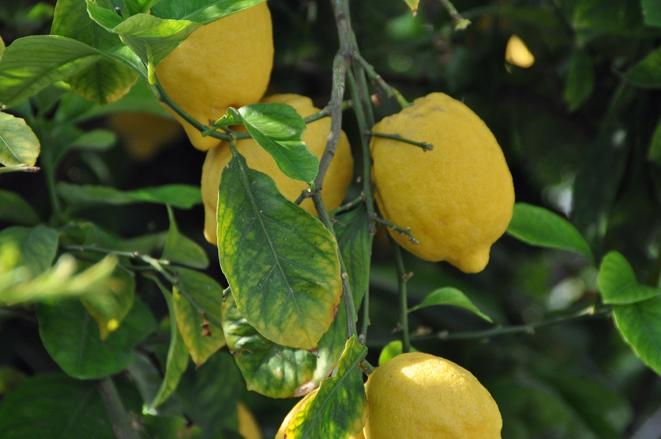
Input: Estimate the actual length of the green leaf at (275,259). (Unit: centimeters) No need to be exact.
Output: 10
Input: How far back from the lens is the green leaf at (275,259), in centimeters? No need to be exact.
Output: 44
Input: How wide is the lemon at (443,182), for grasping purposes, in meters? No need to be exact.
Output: 0.07
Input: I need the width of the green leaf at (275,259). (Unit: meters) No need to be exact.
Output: 0.05
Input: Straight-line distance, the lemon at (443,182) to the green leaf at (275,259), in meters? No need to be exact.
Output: 0.10
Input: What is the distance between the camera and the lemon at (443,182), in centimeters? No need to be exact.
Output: 48
